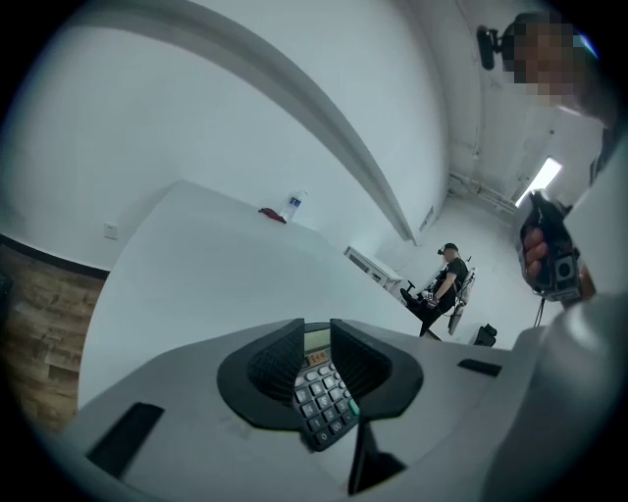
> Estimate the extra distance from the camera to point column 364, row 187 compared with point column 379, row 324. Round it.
about 74 cm
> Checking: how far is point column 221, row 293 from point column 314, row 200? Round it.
about 82 cm
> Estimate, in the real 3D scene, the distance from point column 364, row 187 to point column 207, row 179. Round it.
about 105 cm
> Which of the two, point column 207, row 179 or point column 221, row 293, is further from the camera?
point column 207, row 179
